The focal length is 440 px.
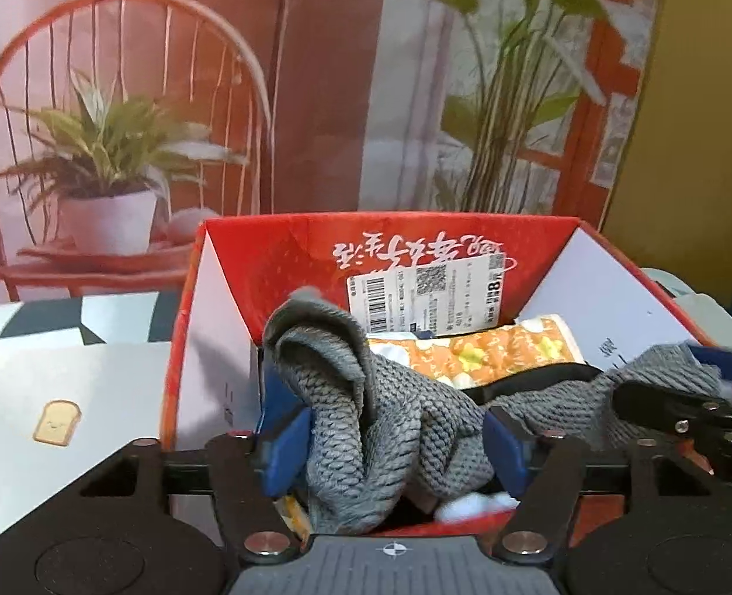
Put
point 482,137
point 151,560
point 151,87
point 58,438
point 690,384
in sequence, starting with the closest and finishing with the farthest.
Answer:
point 151,560
point 690,384
point 58,438
point 151,87
point 482,137

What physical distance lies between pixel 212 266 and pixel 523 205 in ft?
1.522

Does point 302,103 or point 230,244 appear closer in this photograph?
point 230,244

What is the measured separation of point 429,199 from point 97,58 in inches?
17.78

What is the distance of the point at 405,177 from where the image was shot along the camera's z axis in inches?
20.97

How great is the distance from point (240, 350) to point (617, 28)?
600mm

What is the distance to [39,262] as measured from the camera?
0.482 m

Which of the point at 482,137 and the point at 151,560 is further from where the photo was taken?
the point at 482,137

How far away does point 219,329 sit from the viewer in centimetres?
25.2

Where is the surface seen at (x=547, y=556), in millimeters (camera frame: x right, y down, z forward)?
(26, 38, 52)

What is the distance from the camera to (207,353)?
214 mm

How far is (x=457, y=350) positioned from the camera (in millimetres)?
281

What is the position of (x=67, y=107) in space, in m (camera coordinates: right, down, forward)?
(-0.351, -0.222, 0.384)

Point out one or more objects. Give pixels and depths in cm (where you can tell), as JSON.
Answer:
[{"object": "open red cardboard box", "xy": [287, 261], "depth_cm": 30.2}, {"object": "grey knitted cloth", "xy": [387, 425]}, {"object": "white printed cover", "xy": [54, 384], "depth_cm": 30.1}]

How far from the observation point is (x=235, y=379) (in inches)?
10.01

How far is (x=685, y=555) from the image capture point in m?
0.043

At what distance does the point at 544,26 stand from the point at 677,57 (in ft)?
0.823

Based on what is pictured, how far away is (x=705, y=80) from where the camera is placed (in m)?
0.459
